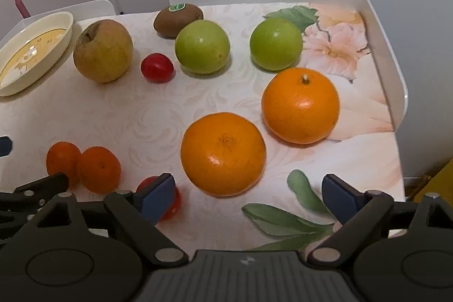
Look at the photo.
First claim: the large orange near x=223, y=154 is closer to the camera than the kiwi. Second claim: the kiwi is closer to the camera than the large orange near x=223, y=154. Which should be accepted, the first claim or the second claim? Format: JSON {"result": "the first claim"}
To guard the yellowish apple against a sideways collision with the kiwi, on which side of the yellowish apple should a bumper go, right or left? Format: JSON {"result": "right"}
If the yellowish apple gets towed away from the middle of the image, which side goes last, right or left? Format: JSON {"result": "right"}
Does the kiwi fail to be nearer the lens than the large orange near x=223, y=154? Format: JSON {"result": "yes"}
